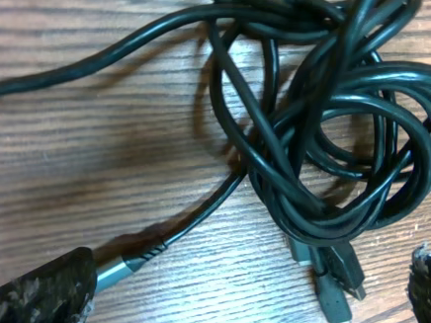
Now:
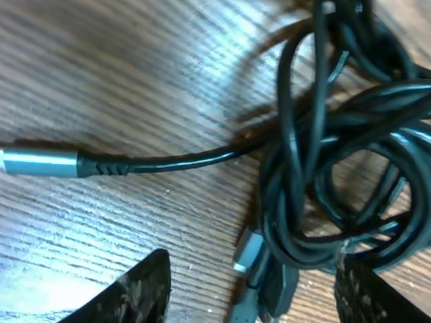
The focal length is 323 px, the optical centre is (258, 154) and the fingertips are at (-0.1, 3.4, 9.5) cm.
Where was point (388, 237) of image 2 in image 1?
[412, 166]
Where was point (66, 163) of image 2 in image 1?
[119, 268]
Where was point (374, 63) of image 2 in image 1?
[301, 31]
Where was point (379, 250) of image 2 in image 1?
[410, 184]
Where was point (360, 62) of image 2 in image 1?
[290, 38]
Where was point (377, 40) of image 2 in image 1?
[288, 10]
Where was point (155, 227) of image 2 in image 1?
[217, 271]
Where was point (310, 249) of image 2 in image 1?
[344, 221]
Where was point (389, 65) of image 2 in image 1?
[318, 19]
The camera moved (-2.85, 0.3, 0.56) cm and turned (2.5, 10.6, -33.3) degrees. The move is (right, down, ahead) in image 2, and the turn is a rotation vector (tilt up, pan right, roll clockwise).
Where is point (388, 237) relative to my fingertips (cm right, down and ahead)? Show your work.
Match in image 1: (412, 166)
Lens distortion: small
Without the rotation = (412, 166) rotated by (-2.5, -10.6, 33.3) degrees = (315, 240)
Disparity in x = 315 - 388 = -73 px
Pixels from centre = 315 - 258 = 57 px
Depth = (focal length * move right - pixels from centre * move ahead) / disparity = (323 * (-2.85) - 57 * 0.56) / (-73) = (-920.55 - 31.92) / (-73) = -952.47 / (-73) = 13.0 cm
Right of the camera = (x - centre x) * depth / focal length = (388 - 258) * 13.0 / 323 = 5.2 cm
Down from the camera = (y - centre y) * depth / focal length = (237 - 154) * 13.0 / 323 = 3.3 cm
From the fingertips = (right, down, depth) - fingertips = (5.2, 3.3, 13.0) - (-0.1, 3.4, 9.5) = (5.3, -0.1, 3.5) cm
Between the fingers? no
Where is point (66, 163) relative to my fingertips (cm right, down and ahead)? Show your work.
Match in image 1: (119, 268)
Lens distortion: small
Without the rotation = (119, 268) rotated by (-2.5, -10.6, 33.3) degrees = (-10, 171)
Disparity in x = -10 - 66 = -76 px
Pixels from centre = -10 - 258 = -268 px
Depth = (focal length * move right - pixels from centre * move ahead) / disparity = (323 * (-2.85) - (-268) * 0.56) / (-76) = (-920.55 - (-150.08)) / (-76) = -770.47 / (-76) = 10.1 cm
Right of the camera = (x - centre x) * depth / focal length = (66 - 258) * 10.1 / 323 = -6.0 cm
Down from the camera = (y - centre y) * depth / focal length = (163 - 154) * 10.1 / 323 = 0.3 cm
From the fingertips = (right, down, depth) - fingertips = (-6.0, 0.3, 10.1) - (-0.1, 3.4, 9.5) = (-5.9, -3.1, 0.6) cm
Between the fingers? no
